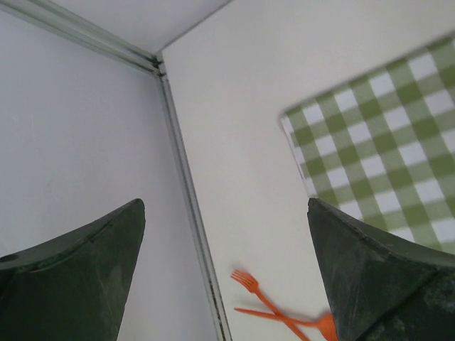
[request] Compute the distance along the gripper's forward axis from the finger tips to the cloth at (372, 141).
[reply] The cloth at (372, 141) is 190 millimetres ahead.
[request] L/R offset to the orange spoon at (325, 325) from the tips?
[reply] I'd say 141 millimetres to the right.
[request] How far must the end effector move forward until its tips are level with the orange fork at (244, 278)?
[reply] I'd say 76 millimetres.
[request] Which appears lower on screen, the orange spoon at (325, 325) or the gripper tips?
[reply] The orange spoon at (325, 325) is lower in the 2D image.
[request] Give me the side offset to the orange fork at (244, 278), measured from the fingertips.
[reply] Roughly 27 millimetres to the right for the orange fork at (244, 278).
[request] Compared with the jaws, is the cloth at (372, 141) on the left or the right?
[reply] Right, that's it.
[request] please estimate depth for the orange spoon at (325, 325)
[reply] That's 395 millimetres.
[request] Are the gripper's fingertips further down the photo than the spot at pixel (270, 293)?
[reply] No.
